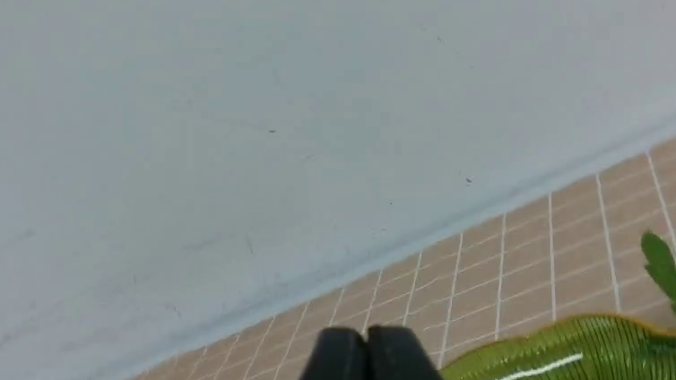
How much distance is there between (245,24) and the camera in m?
0.779

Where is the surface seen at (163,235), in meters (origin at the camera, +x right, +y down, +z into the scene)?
(-0.196, 0.051, 0.914)

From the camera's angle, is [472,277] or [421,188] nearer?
[472,277]

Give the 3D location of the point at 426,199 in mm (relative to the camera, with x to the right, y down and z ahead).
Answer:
(92, 10, 843)

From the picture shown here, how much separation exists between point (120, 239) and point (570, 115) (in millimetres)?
508

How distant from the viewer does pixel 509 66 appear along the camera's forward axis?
2.482ft

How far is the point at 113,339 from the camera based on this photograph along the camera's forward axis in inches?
39.05

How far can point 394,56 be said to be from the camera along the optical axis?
772 mm

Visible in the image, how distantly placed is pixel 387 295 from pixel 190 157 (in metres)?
0.256

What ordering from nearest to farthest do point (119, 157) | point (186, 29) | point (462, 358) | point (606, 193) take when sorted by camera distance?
point (462, 358), point (606, 193), point (186, 29), point (119, 157)

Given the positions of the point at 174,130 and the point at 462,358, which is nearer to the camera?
the point at 462,358

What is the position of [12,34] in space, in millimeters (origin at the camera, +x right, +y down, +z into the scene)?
(-327, -156, 818)

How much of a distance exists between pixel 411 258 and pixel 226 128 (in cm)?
23.3

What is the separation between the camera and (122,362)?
99.5 cm

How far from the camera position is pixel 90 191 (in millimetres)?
899

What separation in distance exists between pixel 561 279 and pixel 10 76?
1.913ft

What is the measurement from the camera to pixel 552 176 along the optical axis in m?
0.787

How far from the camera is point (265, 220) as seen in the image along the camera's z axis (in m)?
0.888

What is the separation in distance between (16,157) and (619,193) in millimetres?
623

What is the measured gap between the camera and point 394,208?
856mm

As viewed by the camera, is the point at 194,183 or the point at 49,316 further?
the point at 49,316

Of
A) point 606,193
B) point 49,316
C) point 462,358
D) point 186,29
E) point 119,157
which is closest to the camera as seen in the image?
point 462,358

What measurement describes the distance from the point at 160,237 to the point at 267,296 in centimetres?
13.8
